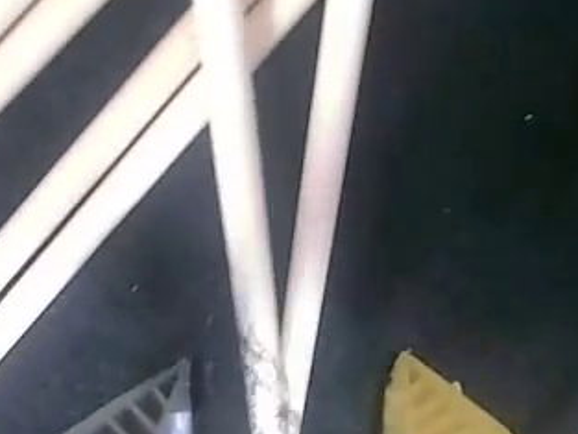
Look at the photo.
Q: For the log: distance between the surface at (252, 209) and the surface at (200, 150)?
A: 0.012 m
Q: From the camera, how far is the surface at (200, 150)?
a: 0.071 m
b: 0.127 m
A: b
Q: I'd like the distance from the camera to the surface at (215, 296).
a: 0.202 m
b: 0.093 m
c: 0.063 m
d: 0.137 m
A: d
